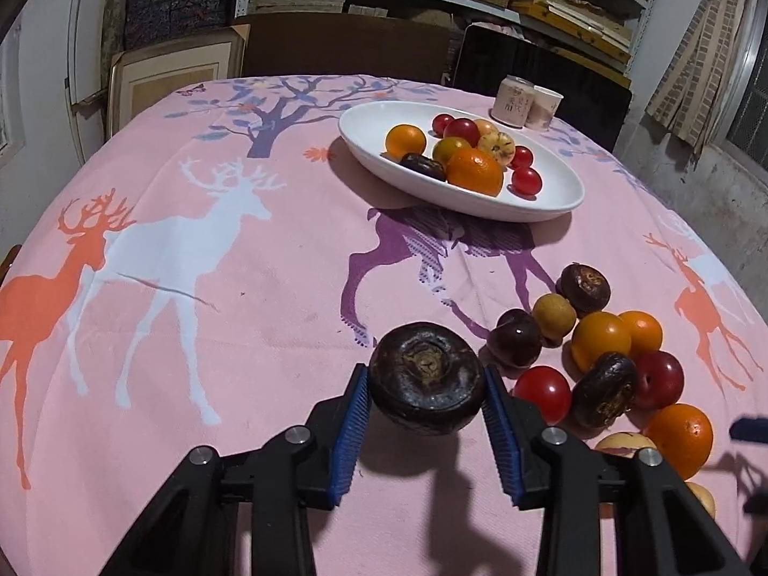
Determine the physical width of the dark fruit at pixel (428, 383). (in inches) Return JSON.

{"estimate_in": 1.6}

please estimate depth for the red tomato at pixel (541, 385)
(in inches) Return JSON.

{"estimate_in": 5.5}

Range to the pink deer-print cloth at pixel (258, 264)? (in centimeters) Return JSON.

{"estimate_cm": 17.7}

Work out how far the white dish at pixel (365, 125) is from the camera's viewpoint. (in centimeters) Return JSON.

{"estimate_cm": 31.2}

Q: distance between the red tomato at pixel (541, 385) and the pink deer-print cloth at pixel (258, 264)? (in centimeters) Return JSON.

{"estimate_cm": 16.7}

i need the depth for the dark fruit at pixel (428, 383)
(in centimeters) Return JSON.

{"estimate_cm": 10.5}

